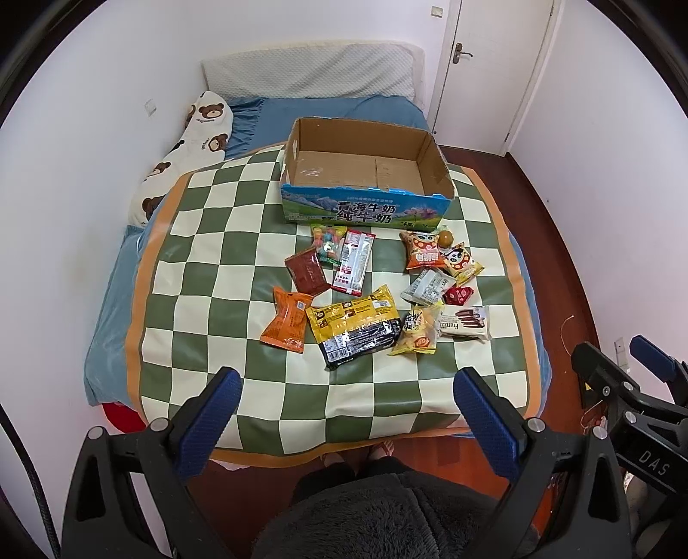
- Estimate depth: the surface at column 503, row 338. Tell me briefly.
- The estimated depth of the surface at column 503, row 338 from the camera is 433 millimeters.
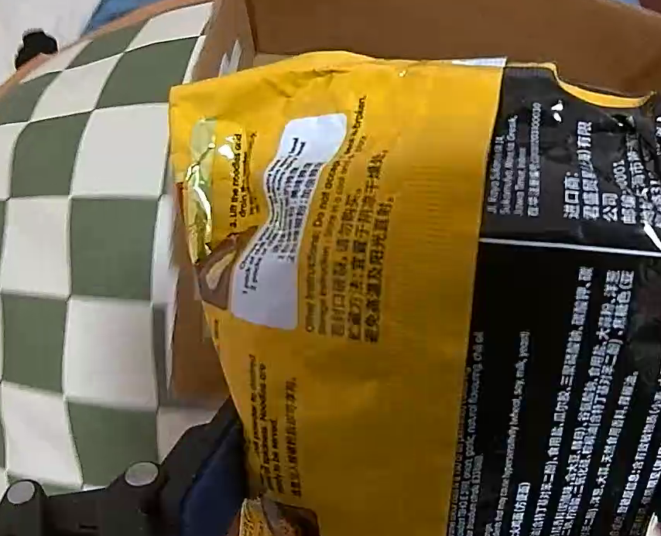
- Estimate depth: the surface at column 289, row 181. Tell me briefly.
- The estimated depth of the surface at column 289, row 181 from the camera is 82 millimeters.
